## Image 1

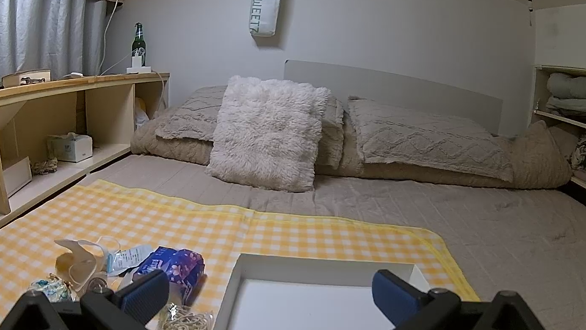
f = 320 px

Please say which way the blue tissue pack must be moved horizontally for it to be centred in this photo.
right
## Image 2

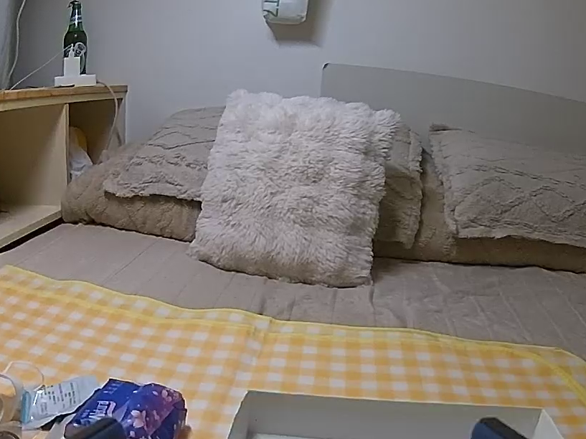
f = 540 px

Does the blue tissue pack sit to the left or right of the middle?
left
